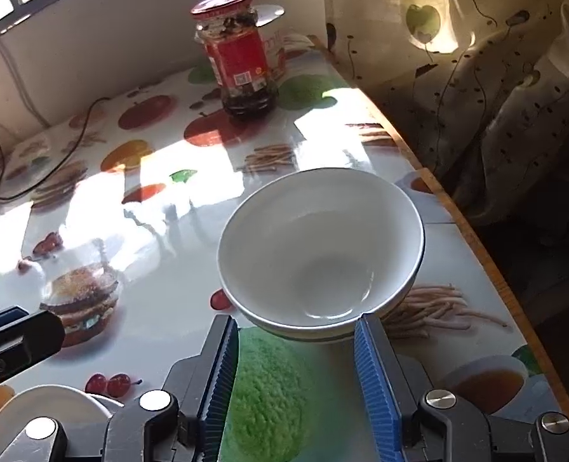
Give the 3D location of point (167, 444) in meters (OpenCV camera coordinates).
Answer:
(-0.024, 0.044, 0.069)

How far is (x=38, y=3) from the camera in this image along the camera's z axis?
0.45 m

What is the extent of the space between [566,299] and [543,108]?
1.158ft

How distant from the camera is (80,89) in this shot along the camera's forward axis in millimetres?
574

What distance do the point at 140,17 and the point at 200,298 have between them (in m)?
0.49

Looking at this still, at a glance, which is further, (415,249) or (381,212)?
(381,212)

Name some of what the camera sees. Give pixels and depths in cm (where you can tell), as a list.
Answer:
- curtain [453, 2]: 38.2 cm
- red-lidded jar [237, 56]: 37.0 cm
- white plate [25, 404]: 15.9 cm
- dark band [331, 336]

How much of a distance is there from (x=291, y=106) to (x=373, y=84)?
0.542 ft

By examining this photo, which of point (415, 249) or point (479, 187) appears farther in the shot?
point (479, 187)

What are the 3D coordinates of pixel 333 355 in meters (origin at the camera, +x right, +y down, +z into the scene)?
(0.028, 0.073, 0.221)

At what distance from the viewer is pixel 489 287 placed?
22.2 centimetres

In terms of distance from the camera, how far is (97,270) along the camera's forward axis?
31.5cm

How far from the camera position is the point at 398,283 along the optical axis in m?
0.19

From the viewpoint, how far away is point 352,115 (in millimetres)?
380

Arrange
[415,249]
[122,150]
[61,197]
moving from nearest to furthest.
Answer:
[415,249] < [61,197] < [122,150]

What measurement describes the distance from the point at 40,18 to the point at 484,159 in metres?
0.70

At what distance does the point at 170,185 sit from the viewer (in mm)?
372

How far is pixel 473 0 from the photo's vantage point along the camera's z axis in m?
0.39
